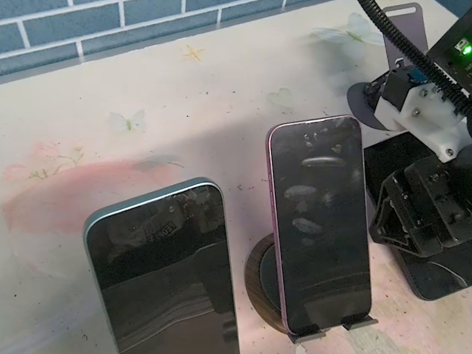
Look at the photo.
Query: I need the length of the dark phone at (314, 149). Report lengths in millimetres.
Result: 144 millimetres
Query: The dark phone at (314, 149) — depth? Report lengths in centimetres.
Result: 25.9 centimetres
